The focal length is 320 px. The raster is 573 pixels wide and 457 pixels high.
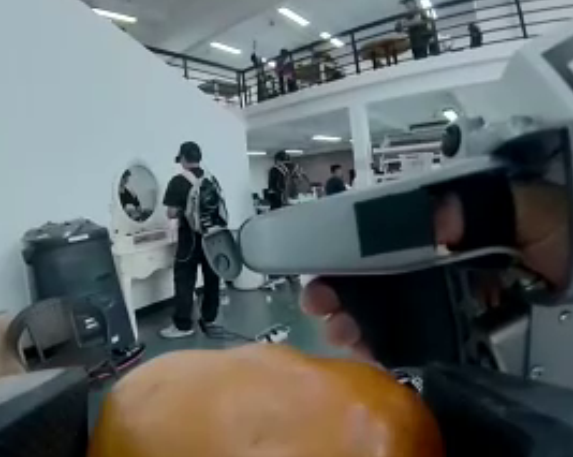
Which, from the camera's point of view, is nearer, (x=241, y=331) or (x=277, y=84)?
(x=241, y=331)

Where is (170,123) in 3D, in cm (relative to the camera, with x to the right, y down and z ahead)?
(-119.2, -109.5, 312.5)

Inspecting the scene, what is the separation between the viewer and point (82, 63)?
2281 mm

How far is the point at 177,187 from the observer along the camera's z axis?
7.985 feet

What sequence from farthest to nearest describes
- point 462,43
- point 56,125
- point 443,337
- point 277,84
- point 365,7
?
1. point 365,7
2. point 277,84
3. point 462,43
4. point 56,125
5. point 443,337

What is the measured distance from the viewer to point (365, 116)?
4989 millimetres

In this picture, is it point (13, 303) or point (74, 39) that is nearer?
point (13, 303)

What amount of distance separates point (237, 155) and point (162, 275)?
70.72 inches

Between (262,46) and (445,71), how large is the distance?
597.8 centimetres

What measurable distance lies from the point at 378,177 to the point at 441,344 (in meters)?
5.186

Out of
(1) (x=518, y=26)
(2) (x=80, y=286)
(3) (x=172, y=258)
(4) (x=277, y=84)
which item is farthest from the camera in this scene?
(4) (x=277, y=84)

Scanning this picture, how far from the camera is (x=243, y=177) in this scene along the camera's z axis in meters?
4.127

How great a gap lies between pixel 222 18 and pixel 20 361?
7.578m

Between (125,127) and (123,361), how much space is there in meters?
2.023

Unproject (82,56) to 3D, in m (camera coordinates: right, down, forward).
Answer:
(-1.741, -1.491, 2.273)

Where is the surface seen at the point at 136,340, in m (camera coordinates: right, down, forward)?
(-1.097, 0.839, 2.184)

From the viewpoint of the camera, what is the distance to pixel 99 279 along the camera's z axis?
1.835m

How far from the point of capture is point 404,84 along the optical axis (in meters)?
4.477

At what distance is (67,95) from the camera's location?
2.198 m

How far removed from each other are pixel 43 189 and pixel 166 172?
1223mm

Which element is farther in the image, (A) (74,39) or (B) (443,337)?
(A) (74,39)

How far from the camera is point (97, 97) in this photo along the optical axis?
2.427 meters

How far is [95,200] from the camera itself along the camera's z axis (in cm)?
245.2
